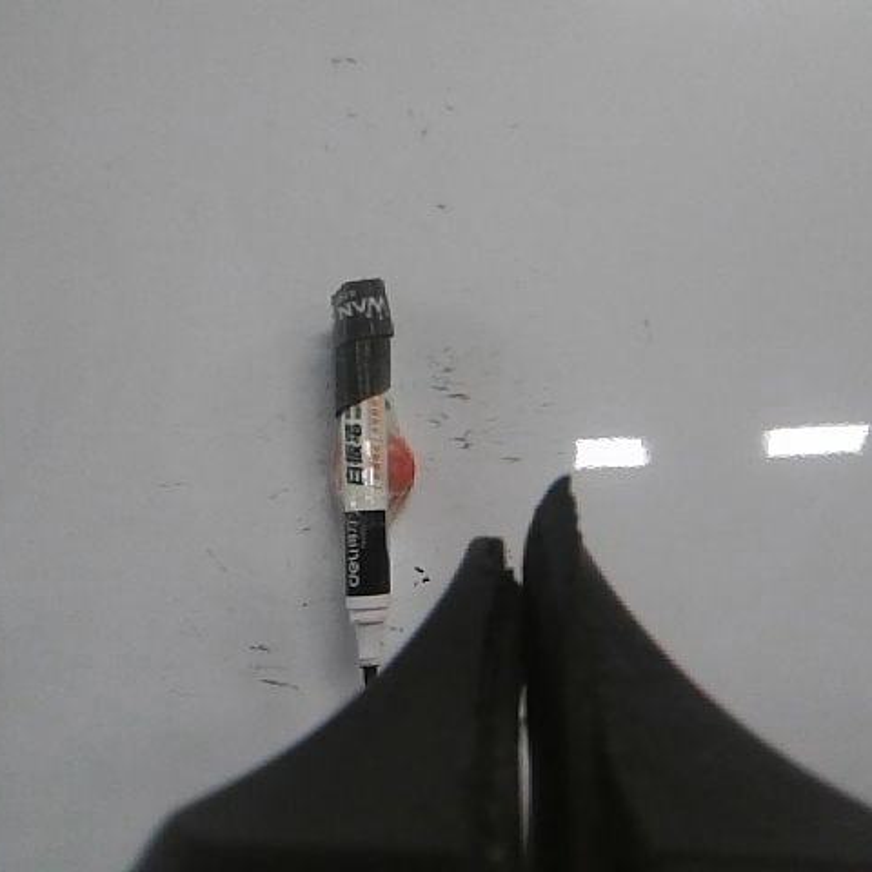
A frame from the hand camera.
**How far away from the viewer does the marker at (366, 331) sit (centimeters)? Answer in a sentence.**
It's about 30.6 cm away.

